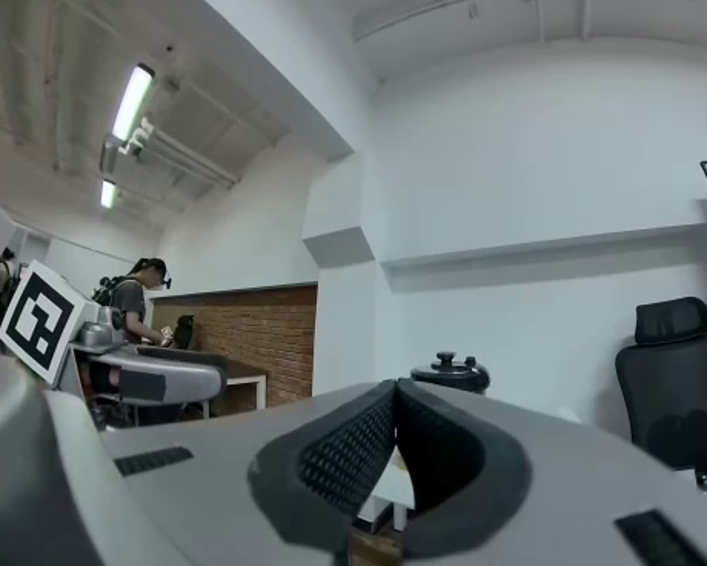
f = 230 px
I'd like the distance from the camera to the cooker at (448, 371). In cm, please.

63.8 centimeters

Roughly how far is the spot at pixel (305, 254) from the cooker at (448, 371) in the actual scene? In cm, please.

120.2 centimeters

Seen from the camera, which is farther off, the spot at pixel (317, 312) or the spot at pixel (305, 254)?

the spot at pixel (305, 254)

